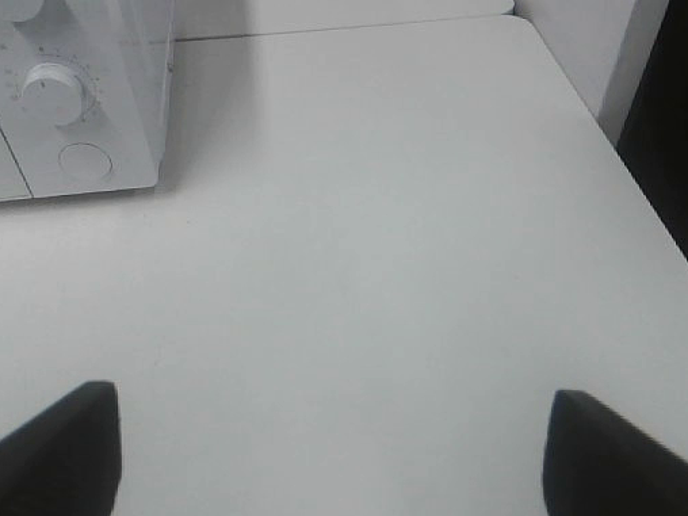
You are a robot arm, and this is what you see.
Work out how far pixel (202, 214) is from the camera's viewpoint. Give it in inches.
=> around 20.0 inches
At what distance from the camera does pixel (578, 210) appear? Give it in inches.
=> around 19.5 inches
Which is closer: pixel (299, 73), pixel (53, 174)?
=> pixel (53, 174)
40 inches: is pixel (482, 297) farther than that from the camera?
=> no
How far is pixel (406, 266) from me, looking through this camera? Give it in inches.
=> around 18.3 inches
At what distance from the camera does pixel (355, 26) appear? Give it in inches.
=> around 26.7 inches
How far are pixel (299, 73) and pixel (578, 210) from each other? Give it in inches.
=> around 11.2 inches
